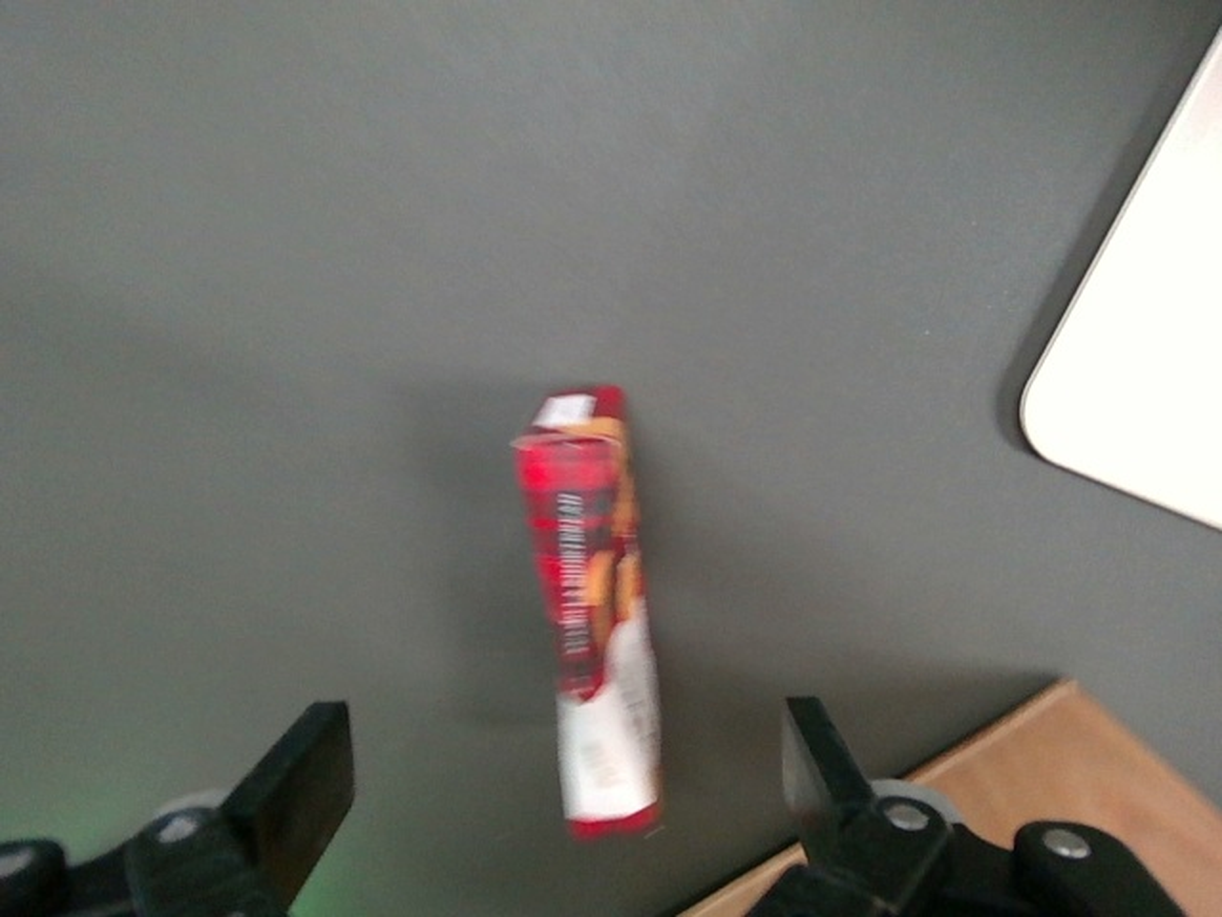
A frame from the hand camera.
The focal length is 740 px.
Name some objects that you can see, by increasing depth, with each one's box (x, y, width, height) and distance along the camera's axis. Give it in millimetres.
- red snack box: [514, 386, 147, 451]; 311 mm
- white rectangular board: [1020, 32, 202, 497]; 405 mm
- brown wooden board: [684, 680, 538, 237]; 419 mm

